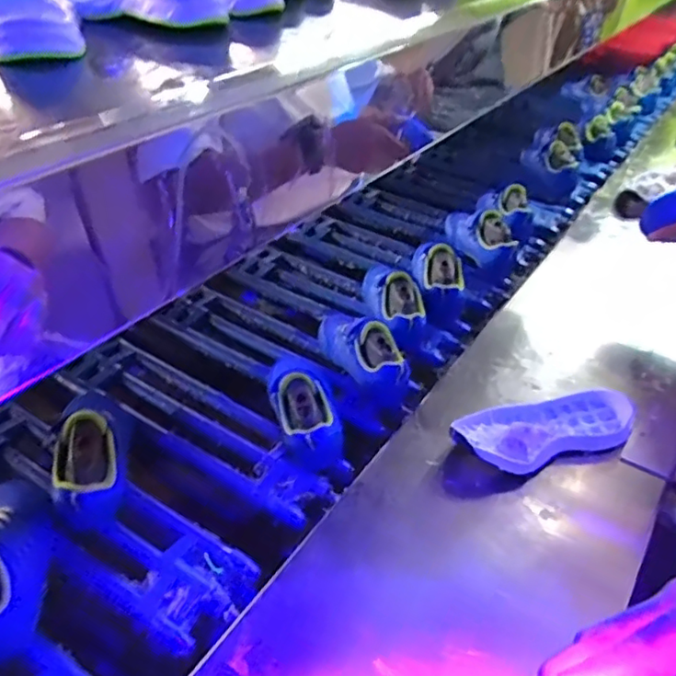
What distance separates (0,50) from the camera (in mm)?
393

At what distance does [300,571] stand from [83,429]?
228 mm

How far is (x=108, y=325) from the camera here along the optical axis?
1339mm

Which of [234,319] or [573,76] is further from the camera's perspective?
[573,76]

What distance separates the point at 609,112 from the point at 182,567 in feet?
4.085

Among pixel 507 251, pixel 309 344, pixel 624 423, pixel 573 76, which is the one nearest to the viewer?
pixel 624 423

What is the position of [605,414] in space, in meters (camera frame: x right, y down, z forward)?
(0.268, 0.077, 0.579)

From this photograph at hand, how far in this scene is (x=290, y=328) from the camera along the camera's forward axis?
767 mm

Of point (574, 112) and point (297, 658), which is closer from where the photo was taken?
point (297, 658)

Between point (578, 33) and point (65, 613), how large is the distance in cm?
187.4

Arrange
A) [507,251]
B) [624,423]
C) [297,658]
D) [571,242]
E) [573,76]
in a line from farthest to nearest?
1. [573,76]
2. [571,242]
3. [507,251]
4. [624,423]
5. [297,658]

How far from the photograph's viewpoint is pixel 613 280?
1.081 metres

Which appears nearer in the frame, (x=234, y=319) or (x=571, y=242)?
(x=234, y=319)

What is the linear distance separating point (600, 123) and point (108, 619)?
48.28 inches

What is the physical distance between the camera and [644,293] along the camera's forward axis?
1089 millimetres

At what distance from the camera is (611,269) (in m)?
1.057

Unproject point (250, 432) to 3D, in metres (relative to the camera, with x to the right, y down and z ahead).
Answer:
(-0.095, 0.104, 0.650)

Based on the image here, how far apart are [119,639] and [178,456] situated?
20.0 cm

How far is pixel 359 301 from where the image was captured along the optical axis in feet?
2.682

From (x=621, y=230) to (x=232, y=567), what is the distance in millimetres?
808

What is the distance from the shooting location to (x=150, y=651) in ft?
1.501

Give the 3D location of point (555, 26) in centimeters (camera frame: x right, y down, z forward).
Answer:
(59.5, -85.0, 160.8)

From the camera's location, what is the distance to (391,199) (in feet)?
3.452
